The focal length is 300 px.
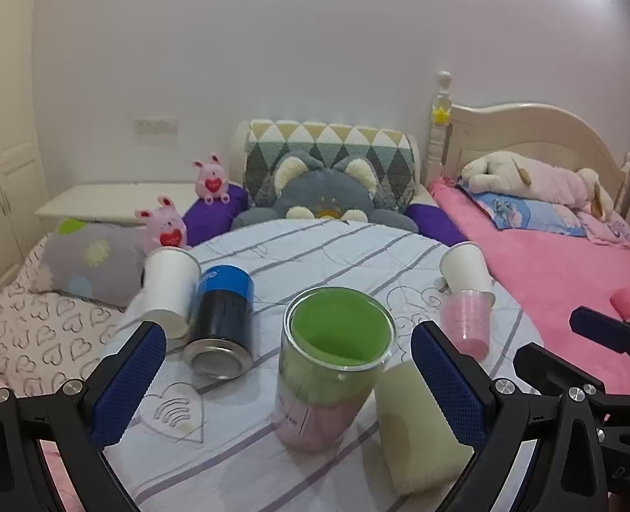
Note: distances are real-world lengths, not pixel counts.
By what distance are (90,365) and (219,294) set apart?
2.356 ft

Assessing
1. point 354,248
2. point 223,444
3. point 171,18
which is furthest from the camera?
point 171,18

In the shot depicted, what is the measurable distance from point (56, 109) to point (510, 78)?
2403 mm

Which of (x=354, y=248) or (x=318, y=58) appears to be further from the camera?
(x=318, y=58)

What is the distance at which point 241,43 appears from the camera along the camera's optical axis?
3.206ft

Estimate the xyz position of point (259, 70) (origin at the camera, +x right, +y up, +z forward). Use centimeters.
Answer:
(-21.7, 76.7, 105.2)

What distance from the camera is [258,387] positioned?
0.857ft

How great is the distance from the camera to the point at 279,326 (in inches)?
13.08

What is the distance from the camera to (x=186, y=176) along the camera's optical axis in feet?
4.32

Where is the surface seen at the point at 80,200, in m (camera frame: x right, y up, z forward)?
(-1.157, 0.260, 1.131)

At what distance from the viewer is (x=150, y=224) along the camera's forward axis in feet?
1.97

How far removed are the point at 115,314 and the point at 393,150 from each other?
118.4 cm

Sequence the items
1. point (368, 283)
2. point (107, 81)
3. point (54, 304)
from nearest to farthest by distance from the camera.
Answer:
point (368, 283)
point (54, 304)
point (107, 81)

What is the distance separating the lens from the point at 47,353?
24.30 inches

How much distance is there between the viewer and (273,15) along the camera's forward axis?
91.3 cm

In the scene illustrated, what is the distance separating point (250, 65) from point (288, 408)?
125.8 centimetres

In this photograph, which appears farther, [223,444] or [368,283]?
[368,283]

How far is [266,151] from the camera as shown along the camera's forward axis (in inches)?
42.01

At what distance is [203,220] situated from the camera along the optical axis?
2.726 feet

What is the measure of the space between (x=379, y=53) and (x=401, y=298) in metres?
1.08

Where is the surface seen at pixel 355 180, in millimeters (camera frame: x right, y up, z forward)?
(142, 262, 1010)

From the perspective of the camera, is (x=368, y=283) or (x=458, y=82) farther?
(x=458, y=82)
